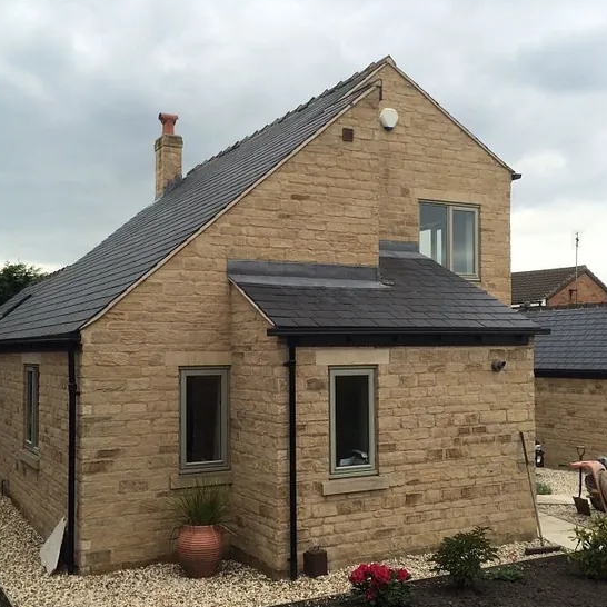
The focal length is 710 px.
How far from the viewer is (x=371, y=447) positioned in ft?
32.1

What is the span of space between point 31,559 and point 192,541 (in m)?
2.72

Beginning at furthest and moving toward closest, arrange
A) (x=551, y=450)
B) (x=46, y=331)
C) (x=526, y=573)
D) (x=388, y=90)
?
(x=551, y=450) > (x=388, y=90) > (x=46, y=331) > (x=526, y=573)

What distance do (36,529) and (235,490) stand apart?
3875 millimetres

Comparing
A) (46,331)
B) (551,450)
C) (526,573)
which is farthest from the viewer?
(551,450)

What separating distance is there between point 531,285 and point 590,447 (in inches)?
1146

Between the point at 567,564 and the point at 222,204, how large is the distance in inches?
282

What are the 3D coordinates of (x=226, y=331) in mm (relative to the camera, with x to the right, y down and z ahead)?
(-1140, 419, 10469)

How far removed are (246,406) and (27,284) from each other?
79.9 ft

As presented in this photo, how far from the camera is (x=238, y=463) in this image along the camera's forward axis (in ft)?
33.0

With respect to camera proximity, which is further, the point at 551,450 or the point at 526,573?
the point at 551,450

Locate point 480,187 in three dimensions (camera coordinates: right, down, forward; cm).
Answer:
(372, -244, 1493)

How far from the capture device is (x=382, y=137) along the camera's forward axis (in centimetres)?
1391

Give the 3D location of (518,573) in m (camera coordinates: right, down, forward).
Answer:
(2.77, 3.47, 9.04)

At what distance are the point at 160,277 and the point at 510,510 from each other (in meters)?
6.36

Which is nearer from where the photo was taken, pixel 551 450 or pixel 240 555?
pixel 240 555

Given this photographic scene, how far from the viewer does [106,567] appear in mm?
9377

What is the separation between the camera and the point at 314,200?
36.8ft

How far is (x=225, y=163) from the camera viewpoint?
16708mm

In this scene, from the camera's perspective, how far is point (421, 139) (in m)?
14.3

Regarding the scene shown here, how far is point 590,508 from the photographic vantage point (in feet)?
43.6

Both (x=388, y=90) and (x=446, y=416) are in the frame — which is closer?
(x=446, y=416)

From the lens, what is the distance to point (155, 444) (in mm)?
9850
